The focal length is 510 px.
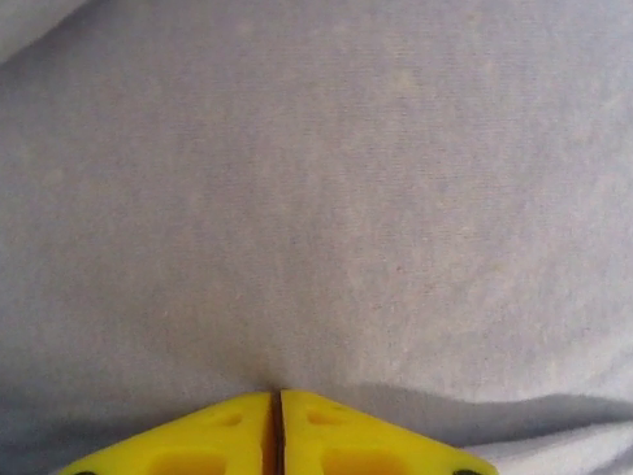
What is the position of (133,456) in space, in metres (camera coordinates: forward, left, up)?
(0.066, 0.024, -0.029)

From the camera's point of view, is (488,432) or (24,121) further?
(488,432)

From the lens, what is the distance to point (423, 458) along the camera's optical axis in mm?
68

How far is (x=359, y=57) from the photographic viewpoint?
0.250 feet

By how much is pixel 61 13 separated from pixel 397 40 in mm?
48

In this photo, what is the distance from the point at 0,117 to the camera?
0.215ft

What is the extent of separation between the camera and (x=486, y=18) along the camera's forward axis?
80mm

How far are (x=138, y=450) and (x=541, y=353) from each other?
0.240 ft

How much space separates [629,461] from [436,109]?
0.082 m

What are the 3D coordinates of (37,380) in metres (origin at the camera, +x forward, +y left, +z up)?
(0.076, 0.044, -0.022)

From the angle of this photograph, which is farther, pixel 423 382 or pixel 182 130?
pixel 423 382

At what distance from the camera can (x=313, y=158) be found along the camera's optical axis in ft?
0.257

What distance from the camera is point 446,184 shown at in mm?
85

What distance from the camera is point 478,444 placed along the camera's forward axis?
10.1 centimetres

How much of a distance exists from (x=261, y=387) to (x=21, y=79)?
6.0 centimetres

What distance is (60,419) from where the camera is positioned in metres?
0.078

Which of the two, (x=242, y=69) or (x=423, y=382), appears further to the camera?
(x=423, y=382)

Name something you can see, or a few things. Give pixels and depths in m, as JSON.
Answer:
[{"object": "shirt", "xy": [277, 174], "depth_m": 0.078}]
